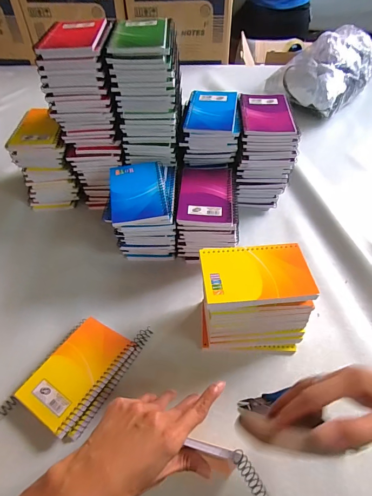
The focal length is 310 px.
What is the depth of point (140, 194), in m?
0.476
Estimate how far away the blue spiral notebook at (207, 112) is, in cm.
54.0
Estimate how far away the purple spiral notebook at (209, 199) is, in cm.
49.4
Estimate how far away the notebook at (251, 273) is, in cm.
38.2
